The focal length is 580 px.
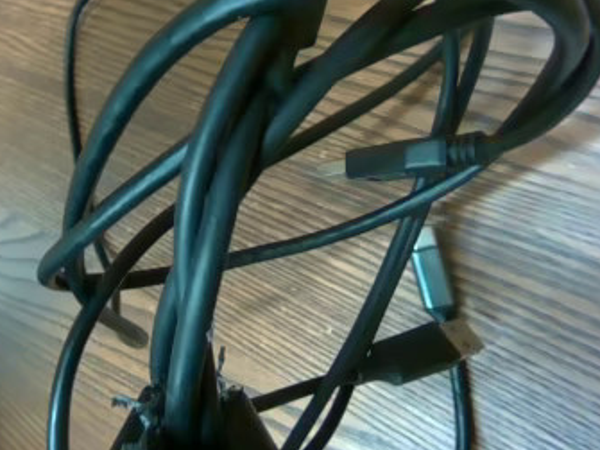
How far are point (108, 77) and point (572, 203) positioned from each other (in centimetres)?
22.1

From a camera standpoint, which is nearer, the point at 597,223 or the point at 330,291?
the point at 597,223

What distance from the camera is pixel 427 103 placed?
0.210 m

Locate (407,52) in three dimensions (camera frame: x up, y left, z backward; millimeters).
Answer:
(61, -37, -212)

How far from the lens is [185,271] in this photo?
0.075 m

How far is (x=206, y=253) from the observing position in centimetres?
7.5

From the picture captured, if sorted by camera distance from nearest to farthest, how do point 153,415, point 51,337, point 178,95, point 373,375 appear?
point 153,415, point 373,375, point 178,95, point 51,337

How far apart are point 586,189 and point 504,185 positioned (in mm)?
23

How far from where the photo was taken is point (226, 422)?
0.078 meters

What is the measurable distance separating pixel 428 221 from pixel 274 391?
9.8cm

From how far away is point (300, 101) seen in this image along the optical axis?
8.0cm

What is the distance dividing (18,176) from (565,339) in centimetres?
30.5

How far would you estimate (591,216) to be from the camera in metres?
0.189

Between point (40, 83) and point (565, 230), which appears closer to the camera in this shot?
point (565, 230)

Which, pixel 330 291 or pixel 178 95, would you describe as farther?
pixel 178 95

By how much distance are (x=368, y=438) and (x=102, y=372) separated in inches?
6.23

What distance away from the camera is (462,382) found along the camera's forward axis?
0.211 metres

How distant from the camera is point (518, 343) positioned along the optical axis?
7.98 inches

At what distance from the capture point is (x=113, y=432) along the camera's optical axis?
1.033 ft

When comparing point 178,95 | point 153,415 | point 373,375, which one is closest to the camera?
point 153,415

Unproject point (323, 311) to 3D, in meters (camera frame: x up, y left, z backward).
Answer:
(-0.034, -0.008, -0.239)

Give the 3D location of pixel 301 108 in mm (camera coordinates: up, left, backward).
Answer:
(16, 0, -80)
